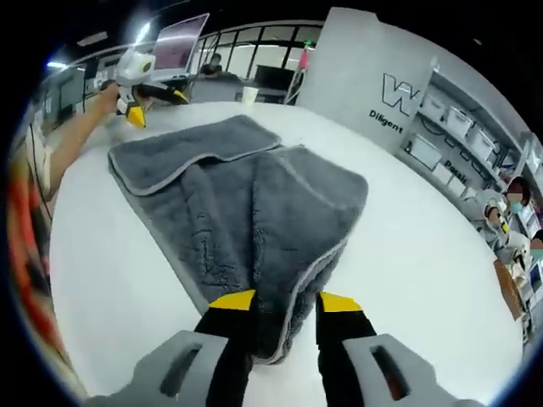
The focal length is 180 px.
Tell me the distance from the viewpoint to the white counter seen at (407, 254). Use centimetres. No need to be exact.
23 centimetres or so.
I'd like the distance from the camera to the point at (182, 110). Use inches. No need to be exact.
The depth is 19 inches.
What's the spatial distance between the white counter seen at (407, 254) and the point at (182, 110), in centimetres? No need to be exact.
My estimate is 74 centimetres.
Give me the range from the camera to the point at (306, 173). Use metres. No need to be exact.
That's 0.28 metres.
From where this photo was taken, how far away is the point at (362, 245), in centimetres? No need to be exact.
It's 22 centimetres away.
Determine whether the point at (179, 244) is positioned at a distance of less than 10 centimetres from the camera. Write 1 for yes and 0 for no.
0
